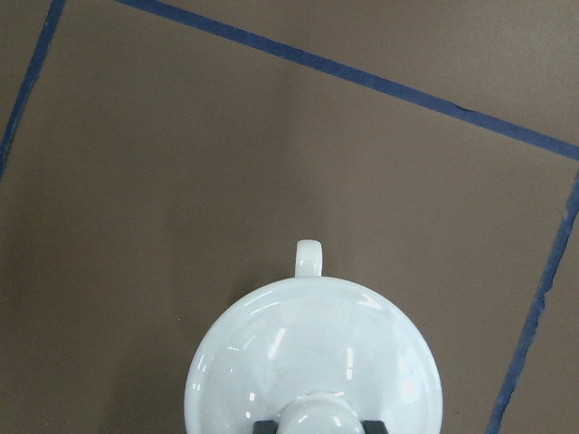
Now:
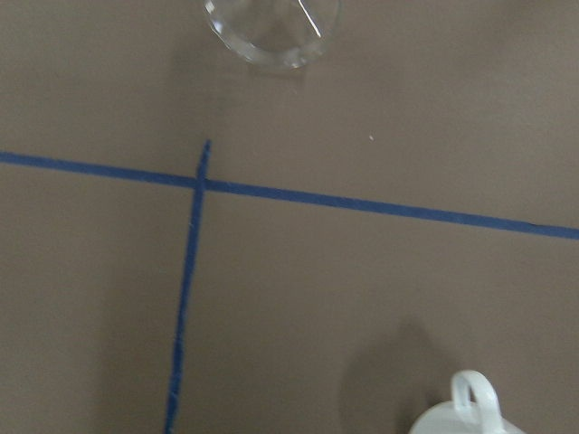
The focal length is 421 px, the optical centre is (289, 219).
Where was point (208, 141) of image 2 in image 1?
out of view
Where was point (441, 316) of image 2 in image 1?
[318, 192]
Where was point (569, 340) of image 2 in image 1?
[465, 254]
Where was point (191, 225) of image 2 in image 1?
[46, 22]
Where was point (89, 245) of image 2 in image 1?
out of view
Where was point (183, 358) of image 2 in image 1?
[7, 175]
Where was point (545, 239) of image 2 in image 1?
[470, 128]
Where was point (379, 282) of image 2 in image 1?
[254, 136]
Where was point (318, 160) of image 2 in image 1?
out of view
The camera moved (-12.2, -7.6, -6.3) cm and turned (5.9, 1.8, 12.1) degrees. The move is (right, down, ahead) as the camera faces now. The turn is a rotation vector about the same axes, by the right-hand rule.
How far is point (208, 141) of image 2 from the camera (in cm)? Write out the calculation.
Same point in image 1: out of view, so can't triangulate
Estimated depth: about 38.1 cm
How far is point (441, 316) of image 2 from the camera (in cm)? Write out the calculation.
Same point in image 1: (318, 192)
Lens distortion: small
Without the rotation = (318, 192) rotated by (-5.9, -1.8, -12.1) degrees = (303, 231)
Disparity in x = 303 - 441 = -138 px
Pixels from centre = 303 - 289 = 14 px
Depth = (focal length * move right - pixels from centre * move ahead) / disparity = (421 * (-12.2) - 14 * (-6.3)) / (-138) = (-5136.2 - (-88.2)) / (-138) = -5048 / (-138) = 36.6 cm
